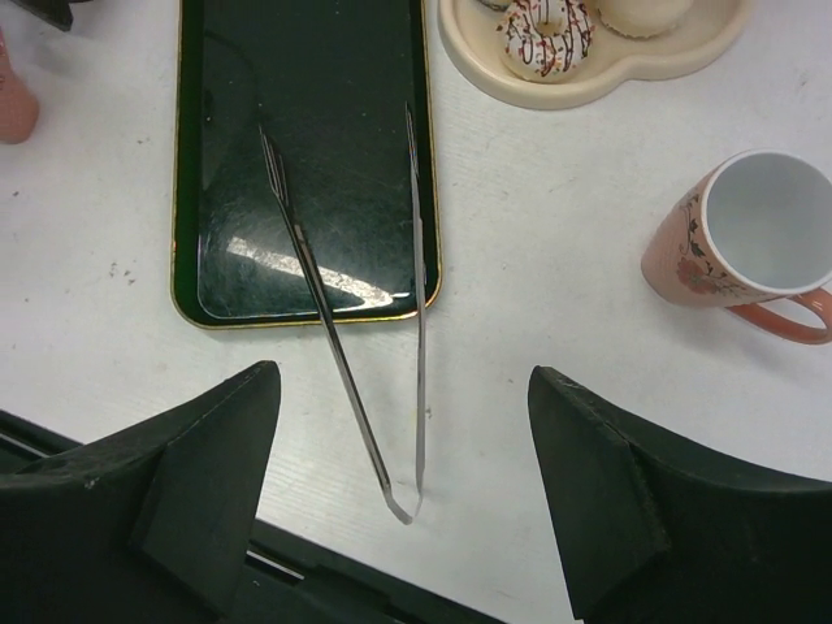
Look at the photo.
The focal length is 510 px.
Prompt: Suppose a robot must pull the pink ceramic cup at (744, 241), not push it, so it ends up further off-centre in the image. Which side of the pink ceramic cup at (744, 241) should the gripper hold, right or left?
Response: right

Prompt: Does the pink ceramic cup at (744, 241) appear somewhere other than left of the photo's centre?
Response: yes

